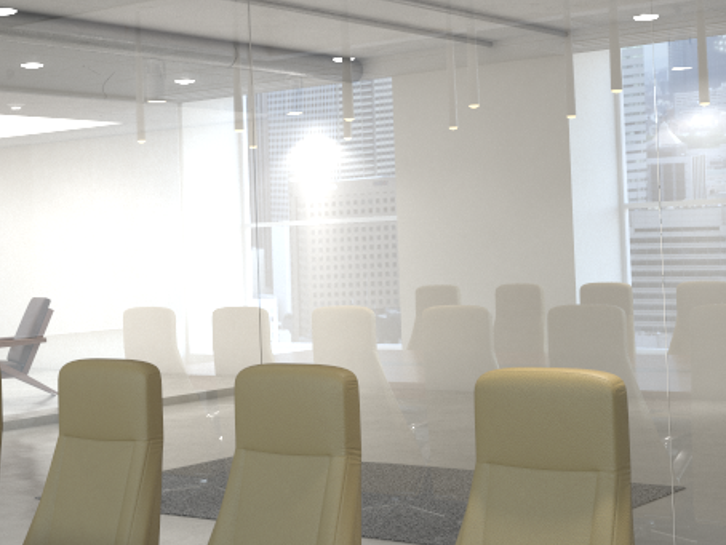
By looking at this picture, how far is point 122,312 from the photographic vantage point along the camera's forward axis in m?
7.11

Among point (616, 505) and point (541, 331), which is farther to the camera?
point (541, 331)

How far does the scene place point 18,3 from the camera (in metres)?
7.50

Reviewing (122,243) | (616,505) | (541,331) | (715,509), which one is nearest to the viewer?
(616,505)

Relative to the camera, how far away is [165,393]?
6951 millimetres

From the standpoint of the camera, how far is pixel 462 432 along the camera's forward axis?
595 cm

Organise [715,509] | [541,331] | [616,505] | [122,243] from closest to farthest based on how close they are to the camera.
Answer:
1. [616,505]
2. [715,509]
3. [541,331]
4. [122,243]

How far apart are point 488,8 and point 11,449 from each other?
3.65 meters

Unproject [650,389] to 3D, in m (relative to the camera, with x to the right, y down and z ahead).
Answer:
(1.09, 0.44, 5.45)

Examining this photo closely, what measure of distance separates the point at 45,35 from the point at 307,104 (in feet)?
5.95

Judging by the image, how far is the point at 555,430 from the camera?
3758 millimetres

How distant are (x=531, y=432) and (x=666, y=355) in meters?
1.75

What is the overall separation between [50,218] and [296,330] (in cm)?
173

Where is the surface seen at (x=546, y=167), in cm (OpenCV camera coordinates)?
(73, -42, 568)

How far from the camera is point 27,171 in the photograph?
24.6ft

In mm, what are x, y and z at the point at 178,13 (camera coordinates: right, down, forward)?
(-898, -1259, 6819)

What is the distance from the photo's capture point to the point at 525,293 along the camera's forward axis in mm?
5751

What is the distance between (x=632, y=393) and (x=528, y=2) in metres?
1.61

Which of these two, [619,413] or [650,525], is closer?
[619,413]

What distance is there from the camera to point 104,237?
282 inches

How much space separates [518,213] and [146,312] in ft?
7.08

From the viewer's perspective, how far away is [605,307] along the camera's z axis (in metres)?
5.55

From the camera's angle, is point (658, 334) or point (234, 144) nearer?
point (658, 334)
